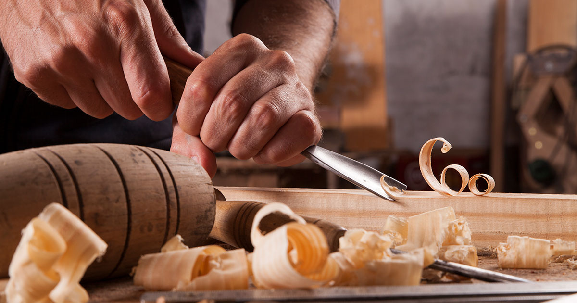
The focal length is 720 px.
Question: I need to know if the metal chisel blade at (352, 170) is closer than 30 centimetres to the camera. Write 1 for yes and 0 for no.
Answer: 0

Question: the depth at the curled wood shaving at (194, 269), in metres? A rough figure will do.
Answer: Roughly 0.40 metres

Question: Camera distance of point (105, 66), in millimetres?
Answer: Roughly 527 millimetres

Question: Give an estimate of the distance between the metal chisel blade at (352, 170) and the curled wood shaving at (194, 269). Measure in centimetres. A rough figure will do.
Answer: Roughly 17 centimetres

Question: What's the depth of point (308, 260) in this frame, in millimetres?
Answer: Roughly 375 millimetres

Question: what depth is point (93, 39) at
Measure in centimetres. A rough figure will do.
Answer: Roughly 52 centimetres

